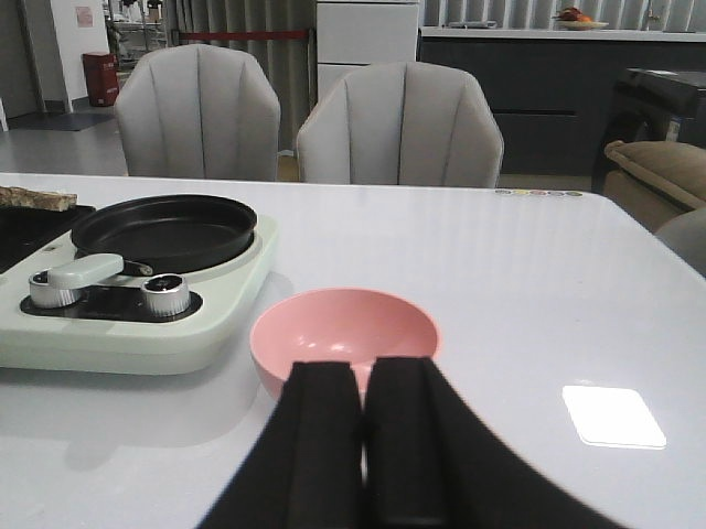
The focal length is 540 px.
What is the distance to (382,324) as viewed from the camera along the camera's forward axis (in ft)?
1.398

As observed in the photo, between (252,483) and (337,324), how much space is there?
35.4 cm

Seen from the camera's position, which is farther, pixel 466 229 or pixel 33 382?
pixel 466 229

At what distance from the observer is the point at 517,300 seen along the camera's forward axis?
1.798ft

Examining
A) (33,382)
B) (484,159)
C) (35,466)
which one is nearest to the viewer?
(35,466)

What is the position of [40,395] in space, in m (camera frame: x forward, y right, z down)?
(0.402, -0.227, 0.105)

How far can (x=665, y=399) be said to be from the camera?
1.344ft

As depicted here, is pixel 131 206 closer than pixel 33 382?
No

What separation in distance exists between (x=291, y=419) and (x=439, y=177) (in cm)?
124.7

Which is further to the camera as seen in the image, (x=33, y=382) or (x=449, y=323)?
(x=449, y=323)

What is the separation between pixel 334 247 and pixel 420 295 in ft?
0.491

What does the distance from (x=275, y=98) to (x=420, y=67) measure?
534 millimetres

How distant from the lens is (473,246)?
67.4 centimetres

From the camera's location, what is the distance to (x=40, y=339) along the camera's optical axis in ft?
1.239

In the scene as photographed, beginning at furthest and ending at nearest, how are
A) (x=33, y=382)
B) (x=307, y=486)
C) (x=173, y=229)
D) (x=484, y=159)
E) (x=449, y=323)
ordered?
(x=484, y=159)
(x=173, y=229)
(x=449, y=323)
(x=33, y=382)
(x=307, y=486)

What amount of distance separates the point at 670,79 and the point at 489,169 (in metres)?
0.940

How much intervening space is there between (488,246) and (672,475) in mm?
365

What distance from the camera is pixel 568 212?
0.794 meters

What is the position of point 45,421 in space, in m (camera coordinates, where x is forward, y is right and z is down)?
(0.377, -0.209, 0.117)

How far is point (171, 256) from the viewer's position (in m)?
0.443

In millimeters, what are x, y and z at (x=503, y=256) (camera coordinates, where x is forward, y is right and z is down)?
(648, 183, 5)

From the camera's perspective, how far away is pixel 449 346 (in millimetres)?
469

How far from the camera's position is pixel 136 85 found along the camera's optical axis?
162.4cm
